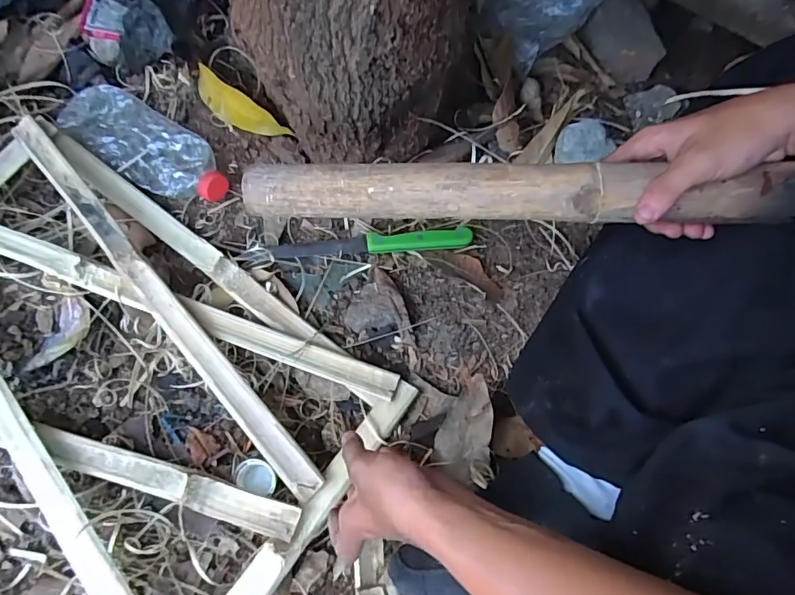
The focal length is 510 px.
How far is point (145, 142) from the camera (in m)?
0.569
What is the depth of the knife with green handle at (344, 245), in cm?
55.5
